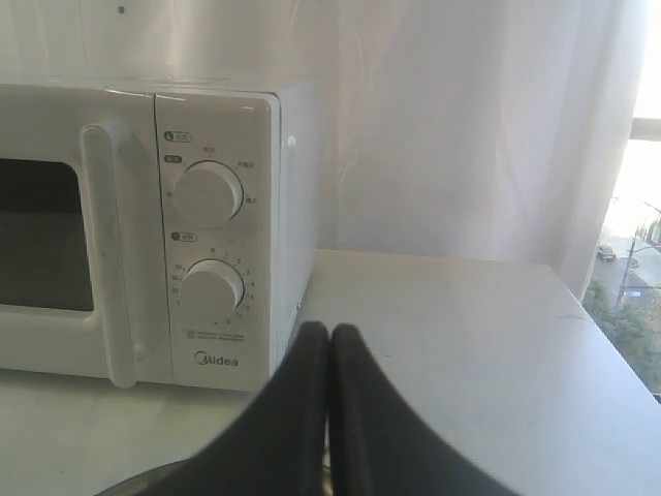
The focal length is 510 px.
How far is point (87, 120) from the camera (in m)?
0.30
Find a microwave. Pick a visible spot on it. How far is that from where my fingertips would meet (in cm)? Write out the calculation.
Where the fingertips would meet: pixel (326, 361), depth: about 12.0 cm
Microwave: pixel (223, 238), depth: about 31.8 cm
Forward = object depth - fingertip depth = 31.8 - 12.0 = 19.8 cm
Right of the fingertips: about -6.5 cm
Down from the fingertips: about -2.5 cm
Straight-line distance = sqrt(forward^2 + right^2 + down^2) = sqrt(19.8^2 + (-6.5)^2 + (-2.5)^2) = 21.0 cm
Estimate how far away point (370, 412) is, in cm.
7.9
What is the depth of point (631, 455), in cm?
32.8
